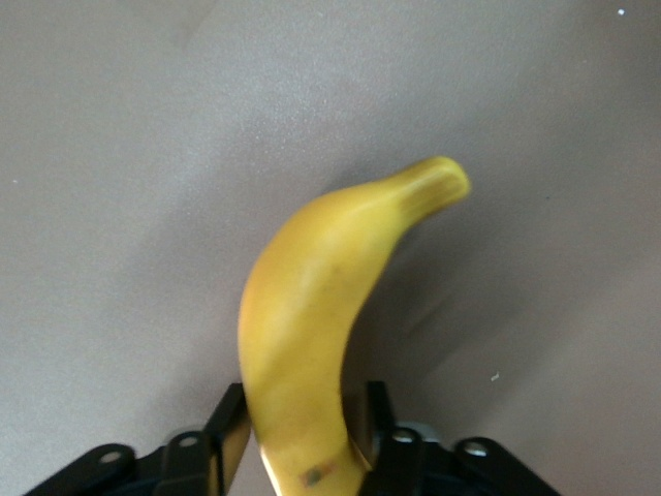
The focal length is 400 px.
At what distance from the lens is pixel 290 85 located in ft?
0.469

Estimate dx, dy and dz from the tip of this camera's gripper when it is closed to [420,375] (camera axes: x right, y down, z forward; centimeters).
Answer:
(4.6, -1.1, 0.1)

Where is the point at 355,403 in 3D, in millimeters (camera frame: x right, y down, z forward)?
(9, 63, 166)

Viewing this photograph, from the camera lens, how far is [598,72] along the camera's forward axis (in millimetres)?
147

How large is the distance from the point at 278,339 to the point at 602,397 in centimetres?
14.7

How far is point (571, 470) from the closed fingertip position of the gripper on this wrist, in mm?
124

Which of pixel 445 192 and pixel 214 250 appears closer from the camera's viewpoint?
pixel 445 192

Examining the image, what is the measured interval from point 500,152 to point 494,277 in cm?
4.9

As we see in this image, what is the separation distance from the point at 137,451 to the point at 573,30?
0.775ft

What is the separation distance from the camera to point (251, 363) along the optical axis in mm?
127

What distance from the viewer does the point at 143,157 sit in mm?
145

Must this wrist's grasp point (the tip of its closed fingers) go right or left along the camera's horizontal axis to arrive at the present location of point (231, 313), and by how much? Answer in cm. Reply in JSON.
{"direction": "left", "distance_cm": 3.0}

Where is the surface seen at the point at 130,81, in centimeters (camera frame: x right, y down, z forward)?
(-7.2, -6.0, 14.0)

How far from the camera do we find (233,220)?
151 mm

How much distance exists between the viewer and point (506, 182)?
0.153 metres

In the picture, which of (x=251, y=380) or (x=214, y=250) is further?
(x=214, y=250)

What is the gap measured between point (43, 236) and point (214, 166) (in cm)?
6.9

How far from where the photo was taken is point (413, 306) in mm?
160

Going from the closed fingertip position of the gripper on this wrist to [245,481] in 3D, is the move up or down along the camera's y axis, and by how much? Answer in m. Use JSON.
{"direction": "down", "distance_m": 0.036}

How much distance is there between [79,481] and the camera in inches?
3.82

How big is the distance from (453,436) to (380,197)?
11.4cm

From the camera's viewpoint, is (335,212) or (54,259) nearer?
(335,212)

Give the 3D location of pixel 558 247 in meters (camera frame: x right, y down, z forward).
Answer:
(0.089, -0.002, 0.158)

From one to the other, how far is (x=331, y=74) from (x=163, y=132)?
0.064 m

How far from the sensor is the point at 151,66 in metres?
0.139
